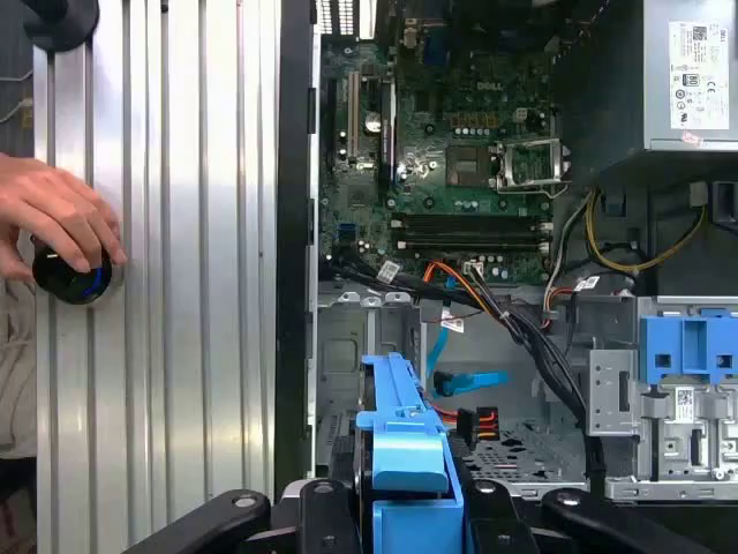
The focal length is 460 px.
Taking depth into account, what's the distance between point x=325, y=155 and the silver perforated cage @ x=519, y=448?
1) 96 millimeters 2) 341 millimeters 3) 146 millimeters 4) 224 millimeters
Answer:
2
When you look at this photo, can you tell me which of the two, point x=706, y=298 or the silver perforated cage @ x=519, y=448, is positioned farther away from the camera that took it?
1) point x=706, y=298 2) the silver perforated cage @ x=519, y=448
Answer:
2
From point x=706, y=298, how far is the black knob @ x=75, y=278?
1) 533 millimeters 2) 267 millimeters
Answer:
1
How much distance separates the camera from the black knob @ x=75, y=278?
1) 435 millimeters 2) 611 millimeters
Answer:
1
Is point x=248, y=32 more remote from the camera than point x=700, y=241?
1) No 2) Yes
Answer:
2
